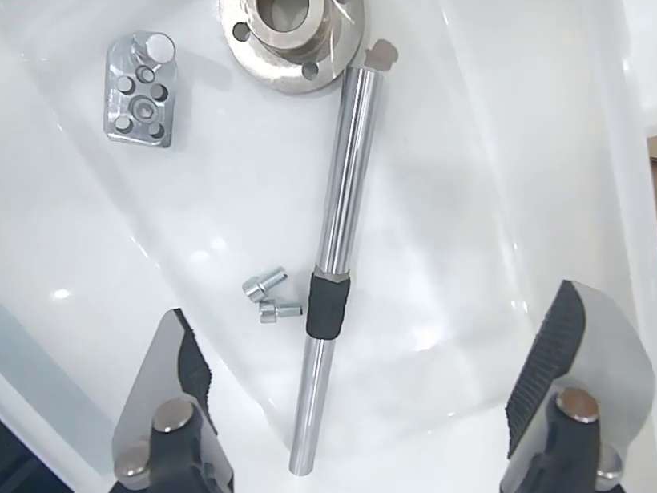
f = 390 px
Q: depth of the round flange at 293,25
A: Looks like 14.9 cm.
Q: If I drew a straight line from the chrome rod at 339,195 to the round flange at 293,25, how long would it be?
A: approx 7.2 cm
